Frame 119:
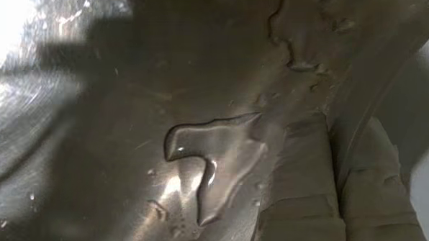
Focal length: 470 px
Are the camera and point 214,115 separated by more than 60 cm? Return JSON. {"value": false}
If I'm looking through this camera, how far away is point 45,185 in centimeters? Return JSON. {"value_cm": 31.5}
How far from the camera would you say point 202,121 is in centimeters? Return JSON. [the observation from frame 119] {"value_cm": 32.5}
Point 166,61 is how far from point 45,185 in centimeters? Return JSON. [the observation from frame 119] {"value_cm": 11.2}
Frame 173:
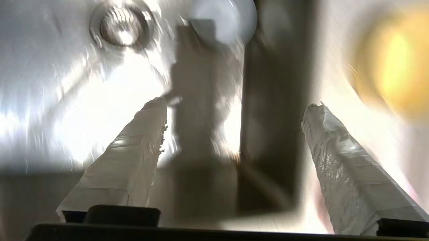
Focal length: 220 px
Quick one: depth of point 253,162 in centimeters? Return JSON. {"value_cm": 43.7}
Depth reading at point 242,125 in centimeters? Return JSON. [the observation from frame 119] {"value_cm": 33.3}
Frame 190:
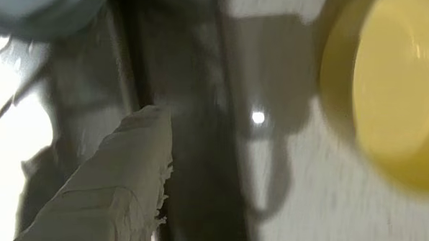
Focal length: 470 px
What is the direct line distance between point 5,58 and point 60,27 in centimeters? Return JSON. {"value_cm": 4.8}
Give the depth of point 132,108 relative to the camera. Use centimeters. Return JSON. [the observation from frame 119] {"value_cm": 31.2}
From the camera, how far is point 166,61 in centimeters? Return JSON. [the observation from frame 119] {"value_cm": 30.7}
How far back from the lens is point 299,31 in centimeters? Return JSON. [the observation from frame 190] {"value_cm": 23.9}
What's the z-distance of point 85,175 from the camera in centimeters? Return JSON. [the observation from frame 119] {"value_cm": 31.7}
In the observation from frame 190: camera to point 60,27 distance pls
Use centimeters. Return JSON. {"value_cm": 40.1}
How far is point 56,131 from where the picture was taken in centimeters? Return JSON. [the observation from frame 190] {"value_cm": 41.4}
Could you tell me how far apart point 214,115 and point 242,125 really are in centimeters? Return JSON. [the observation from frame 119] {"value_cm": 2.3}
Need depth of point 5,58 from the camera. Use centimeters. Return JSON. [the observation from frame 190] {"value_cm": 39.6}
